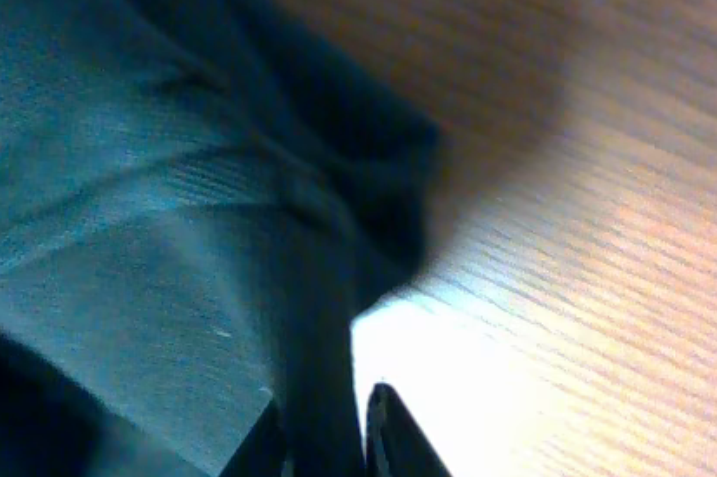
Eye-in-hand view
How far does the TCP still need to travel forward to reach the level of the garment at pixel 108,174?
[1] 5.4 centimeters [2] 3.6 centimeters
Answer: 1
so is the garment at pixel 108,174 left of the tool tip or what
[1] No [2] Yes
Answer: 2
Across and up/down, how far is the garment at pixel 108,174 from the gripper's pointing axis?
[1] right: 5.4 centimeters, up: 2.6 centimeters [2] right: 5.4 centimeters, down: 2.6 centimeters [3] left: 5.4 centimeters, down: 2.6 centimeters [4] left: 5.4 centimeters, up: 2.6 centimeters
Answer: 4
